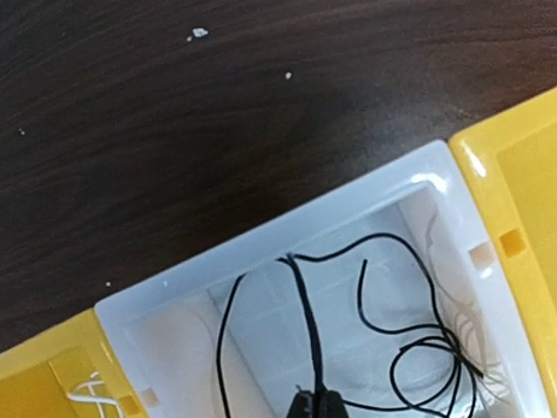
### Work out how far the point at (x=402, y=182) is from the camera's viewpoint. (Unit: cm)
~10.6 centimeters

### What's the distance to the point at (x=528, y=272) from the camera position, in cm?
~9.9 centimeters

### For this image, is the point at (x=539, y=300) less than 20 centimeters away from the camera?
Yes

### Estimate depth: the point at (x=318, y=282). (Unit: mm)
~185 millimeters

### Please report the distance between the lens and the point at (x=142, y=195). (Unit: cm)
~20.3 centimeters

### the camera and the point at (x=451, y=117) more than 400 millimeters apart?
No

